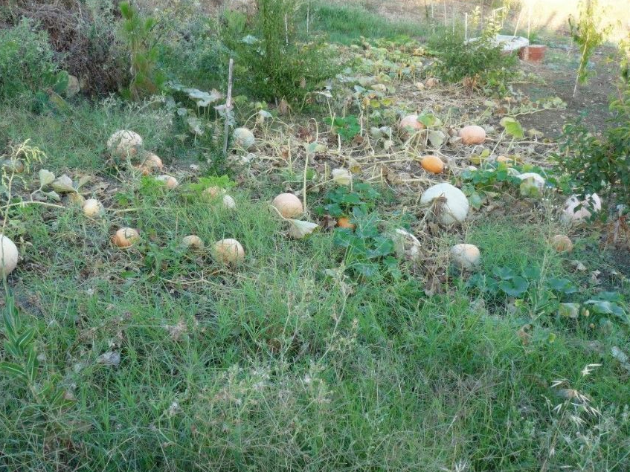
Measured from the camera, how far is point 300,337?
2320 mm

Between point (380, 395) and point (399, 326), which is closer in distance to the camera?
point (380, 395)

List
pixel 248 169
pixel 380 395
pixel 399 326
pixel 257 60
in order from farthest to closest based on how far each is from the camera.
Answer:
pixel 257 60 → pixel 248 169 → pixel 399 326 → pixel 380 395

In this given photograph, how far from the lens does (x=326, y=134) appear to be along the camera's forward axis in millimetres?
4424

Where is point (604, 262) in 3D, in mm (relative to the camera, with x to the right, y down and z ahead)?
(1419, 131, 3042)

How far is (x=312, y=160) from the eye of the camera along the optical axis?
3915 millimetres

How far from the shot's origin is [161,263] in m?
2.73

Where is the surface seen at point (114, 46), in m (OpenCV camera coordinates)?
(-1.51, -1.43, 4.65)

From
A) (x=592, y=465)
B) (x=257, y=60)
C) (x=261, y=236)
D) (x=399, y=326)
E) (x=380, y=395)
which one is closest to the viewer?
(x=592, y=465)

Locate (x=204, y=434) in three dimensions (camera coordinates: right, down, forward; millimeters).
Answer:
(-312, 562, 1775)

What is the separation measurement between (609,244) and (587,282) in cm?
48

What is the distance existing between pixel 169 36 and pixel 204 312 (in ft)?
12.0

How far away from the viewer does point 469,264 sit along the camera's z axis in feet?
9.43

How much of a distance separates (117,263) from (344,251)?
103 cm

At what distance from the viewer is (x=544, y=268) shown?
9.03 ft

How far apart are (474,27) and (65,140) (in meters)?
5.41

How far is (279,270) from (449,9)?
378 inches

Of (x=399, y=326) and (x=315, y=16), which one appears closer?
(x=399, y=326)

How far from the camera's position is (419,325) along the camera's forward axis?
2479 millimetres

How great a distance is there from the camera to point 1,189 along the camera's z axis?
2827 millimetres

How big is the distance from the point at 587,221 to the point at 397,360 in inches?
66.6

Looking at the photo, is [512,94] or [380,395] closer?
[380,395]

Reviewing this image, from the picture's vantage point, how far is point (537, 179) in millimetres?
3546
